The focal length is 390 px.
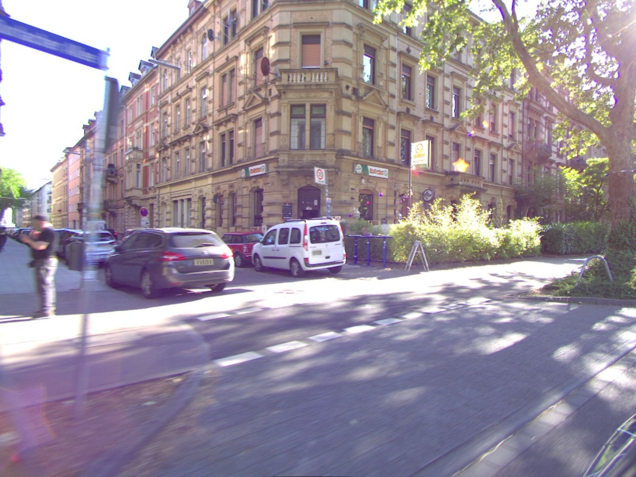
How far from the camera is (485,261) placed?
58.0 ft

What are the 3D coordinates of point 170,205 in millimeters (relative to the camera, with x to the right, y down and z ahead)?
(-12335, -2668, 32772)

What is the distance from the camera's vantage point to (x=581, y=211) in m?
29.7

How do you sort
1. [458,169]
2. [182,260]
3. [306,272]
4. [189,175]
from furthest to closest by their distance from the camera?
1. [189,175]
2. [458,169]
3. [306,272]
4. [182,260]

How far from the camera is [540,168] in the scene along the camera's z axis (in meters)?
35.7

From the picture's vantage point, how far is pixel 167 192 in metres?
32.9

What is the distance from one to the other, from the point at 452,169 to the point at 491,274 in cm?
1445

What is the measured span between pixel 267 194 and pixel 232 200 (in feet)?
15.7

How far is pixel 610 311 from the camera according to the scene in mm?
7507

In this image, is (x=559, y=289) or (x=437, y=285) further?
(x=437, y=285)

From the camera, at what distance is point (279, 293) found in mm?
8398

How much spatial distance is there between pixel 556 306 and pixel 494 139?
2538cm

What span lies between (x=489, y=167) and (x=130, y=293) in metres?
28.5

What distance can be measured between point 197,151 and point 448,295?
23987mm

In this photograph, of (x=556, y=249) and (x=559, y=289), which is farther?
(x=556, y=249)

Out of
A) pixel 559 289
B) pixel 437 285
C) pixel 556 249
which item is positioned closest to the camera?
pixel 559 289

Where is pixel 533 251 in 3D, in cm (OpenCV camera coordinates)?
(1163, 68, 2152)

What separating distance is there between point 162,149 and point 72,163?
49.2 metres

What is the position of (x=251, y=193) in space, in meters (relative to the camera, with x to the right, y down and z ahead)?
(-3.85, -2.50, 22.65)

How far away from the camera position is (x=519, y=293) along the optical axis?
966 cm

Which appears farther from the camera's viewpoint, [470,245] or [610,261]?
[470,245]

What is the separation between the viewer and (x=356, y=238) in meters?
16.3

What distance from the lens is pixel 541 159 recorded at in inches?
1404
